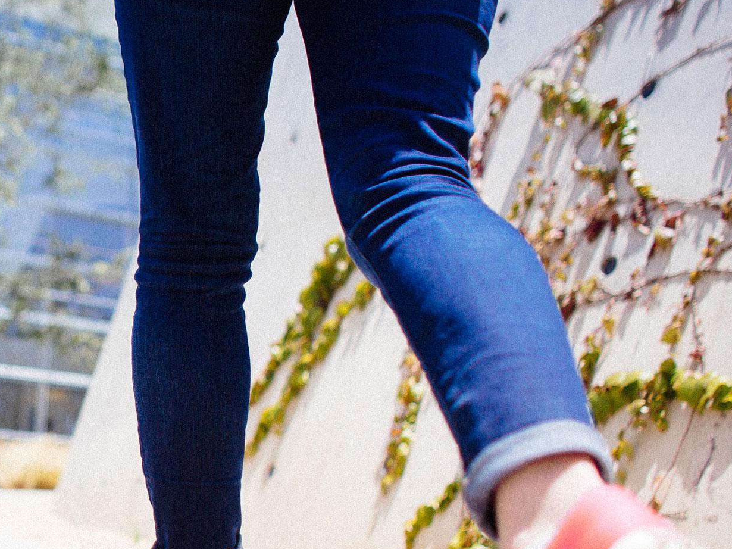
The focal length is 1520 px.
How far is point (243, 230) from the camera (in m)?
1.461
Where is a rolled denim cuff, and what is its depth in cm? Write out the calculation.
Pixel: (525, 455)
Edges: (464, 492), (596, 429)
Apparent size = √((596 - 464)² + (492 - 429)²) = 146 px
Actual size ≈ 10.5 cm
Depth = focal length · actual size / apparent size = 1520 · 10.5 / 146 = 109.3 cm
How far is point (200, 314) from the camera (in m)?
1.456
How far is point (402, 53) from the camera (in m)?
1.237
